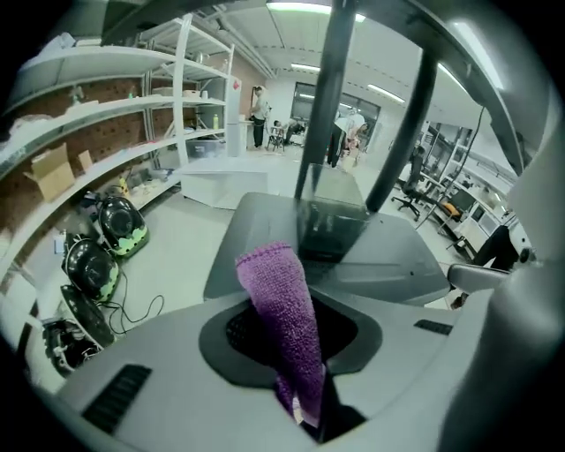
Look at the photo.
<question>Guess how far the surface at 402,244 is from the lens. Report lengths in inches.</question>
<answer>roughly 9.6 inches</answer>
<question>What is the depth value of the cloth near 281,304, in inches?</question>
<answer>roughly 2.7 inches</answer>
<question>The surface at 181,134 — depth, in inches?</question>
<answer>roughly 42.3 inches</answer>
